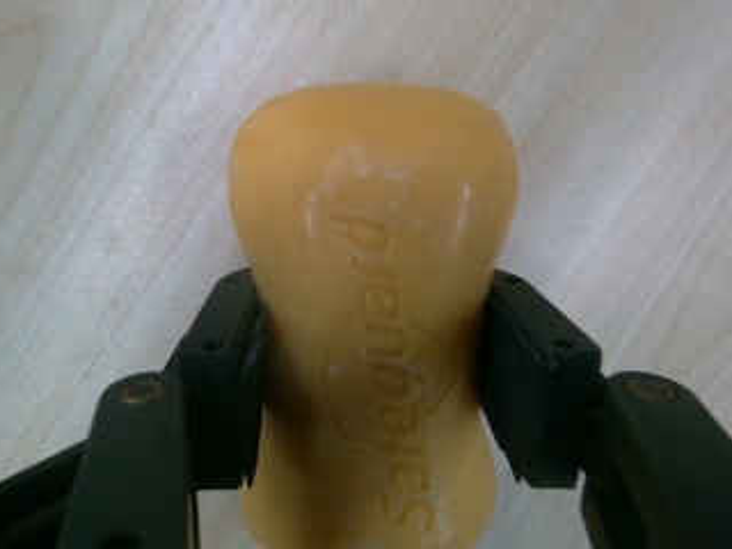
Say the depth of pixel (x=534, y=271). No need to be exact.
123 millimetres.
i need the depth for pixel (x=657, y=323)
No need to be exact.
131 millimetres.
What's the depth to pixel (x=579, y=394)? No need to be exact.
73 millimetres.
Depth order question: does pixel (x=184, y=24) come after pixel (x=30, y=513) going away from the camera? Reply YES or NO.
YES.
